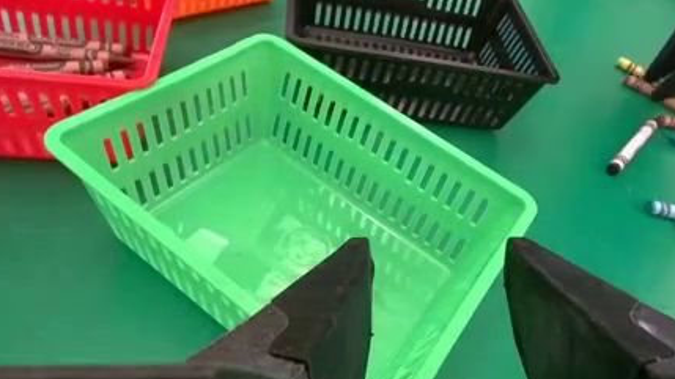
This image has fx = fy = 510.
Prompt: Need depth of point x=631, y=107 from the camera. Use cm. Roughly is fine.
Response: 38 centimeters

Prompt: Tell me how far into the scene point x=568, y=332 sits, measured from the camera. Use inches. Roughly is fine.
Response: 3 inches

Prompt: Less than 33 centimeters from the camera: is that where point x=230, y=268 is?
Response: yes

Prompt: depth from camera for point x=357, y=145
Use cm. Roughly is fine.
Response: 25 centimeters

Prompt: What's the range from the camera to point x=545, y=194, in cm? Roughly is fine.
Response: 29 centimeters

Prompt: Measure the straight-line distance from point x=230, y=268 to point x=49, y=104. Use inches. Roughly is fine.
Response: 4 inches

